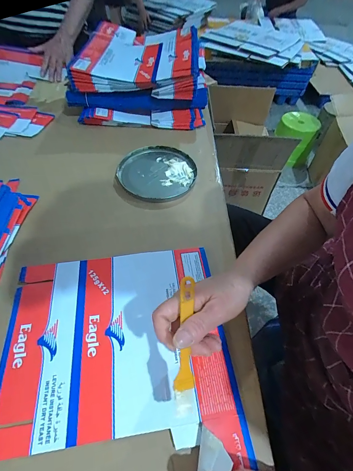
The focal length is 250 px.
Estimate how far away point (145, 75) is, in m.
0.634
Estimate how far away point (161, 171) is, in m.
0.543
